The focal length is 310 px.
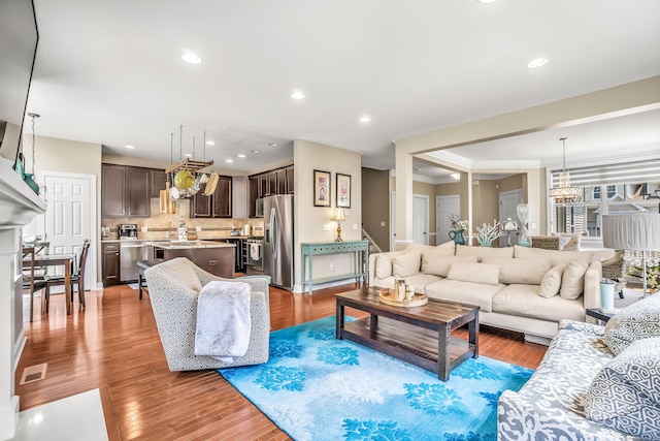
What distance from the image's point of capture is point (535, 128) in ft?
12.9

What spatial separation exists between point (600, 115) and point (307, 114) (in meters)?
3.37

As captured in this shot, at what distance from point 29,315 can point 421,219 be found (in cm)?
879

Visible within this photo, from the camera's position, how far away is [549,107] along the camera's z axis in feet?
12.4

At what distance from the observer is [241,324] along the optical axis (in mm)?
2396

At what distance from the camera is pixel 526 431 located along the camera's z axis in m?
1.11

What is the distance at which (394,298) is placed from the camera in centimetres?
280

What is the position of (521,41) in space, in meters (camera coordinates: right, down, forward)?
(1.54, -1.43, 2.50)

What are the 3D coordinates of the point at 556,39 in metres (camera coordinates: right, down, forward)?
(1.80, -1.44, 2.48)

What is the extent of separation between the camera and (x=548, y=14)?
2186 millimetres

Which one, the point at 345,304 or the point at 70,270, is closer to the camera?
the point at 345,304

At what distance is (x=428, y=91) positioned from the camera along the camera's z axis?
11.3 ft

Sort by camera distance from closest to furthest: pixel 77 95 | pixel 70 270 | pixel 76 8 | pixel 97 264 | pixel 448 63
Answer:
pixel 76 8 → pixel 448 63 → pixel 77 95 → pixel 70 270 → pixel 97 264

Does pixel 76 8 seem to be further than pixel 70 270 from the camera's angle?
No

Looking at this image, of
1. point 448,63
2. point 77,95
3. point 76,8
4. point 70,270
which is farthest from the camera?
point 70,270

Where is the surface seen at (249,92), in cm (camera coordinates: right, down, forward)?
(-90, -142, 345)

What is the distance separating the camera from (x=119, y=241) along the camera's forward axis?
6008 millimetres

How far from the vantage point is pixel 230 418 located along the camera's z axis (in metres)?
1.90

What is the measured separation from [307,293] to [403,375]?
310cm

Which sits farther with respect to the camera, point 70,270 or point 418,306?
point 70,270

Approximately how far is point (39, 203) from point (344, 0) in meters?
2.30

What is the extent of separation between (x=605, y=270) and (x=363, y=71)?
4.75m

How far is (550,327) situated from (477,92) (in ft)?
8.26
